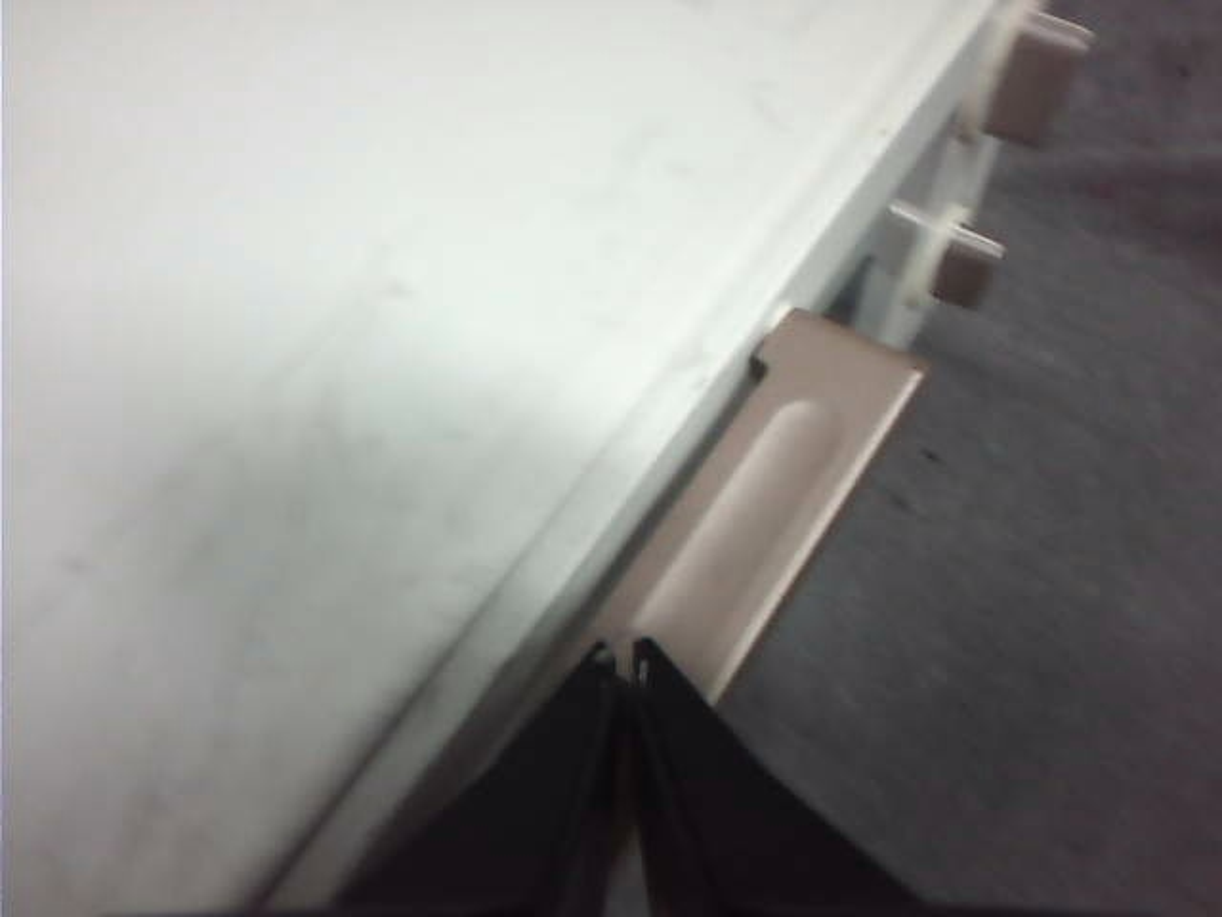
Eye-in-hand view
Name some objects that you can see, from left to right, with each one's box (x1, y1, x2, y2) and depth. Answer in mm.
- white plastic cabinet: [4, 0, 997, 917], 146 mm
- beige plastic drawer: [563, 311, 924, 701], 127 mm

